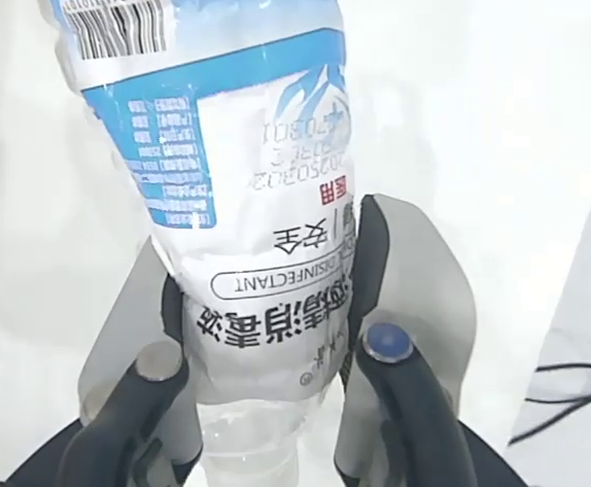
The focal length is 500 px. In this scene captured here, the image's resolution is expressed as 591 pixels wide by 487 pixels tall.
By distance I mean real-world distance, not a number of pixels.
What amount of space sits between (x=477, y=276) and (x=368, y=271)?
10.8 centimetres

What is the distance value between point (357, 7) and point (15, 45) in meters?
0.15

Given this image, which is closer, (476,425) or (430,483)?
(430,483)

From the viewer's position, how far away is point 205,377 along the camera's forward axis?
0.11m

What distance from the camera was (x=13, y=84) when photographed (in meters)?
0.21

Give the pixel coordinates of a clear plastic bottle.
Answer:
[202, 80]

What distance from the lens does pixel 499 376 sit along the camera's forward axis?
0.675 ft

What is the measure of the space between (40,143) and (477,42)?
185 mm

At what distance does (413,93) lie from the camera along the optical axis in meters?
0.18

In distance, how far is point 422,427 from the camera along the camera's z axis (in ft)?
0.25

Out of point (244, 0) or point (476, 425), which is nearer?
point (244, 0)

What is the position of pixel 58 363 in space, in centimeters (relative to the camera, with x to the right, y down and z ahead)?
(-11.5, 6.0, 24.6)

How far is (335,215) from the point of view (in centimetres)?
9.8

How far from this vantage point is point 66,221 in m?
0.23

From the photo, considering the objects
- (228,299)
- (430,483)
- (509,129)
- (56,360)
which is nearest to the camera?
(430,483)

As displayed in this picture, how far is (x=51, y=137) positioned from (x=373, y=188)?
140mm

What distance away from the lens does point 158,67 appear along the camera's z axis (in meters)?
0.08

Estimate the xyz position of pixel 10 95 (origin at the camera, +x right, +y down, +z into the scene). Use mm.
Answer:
(-126, -63, 214)
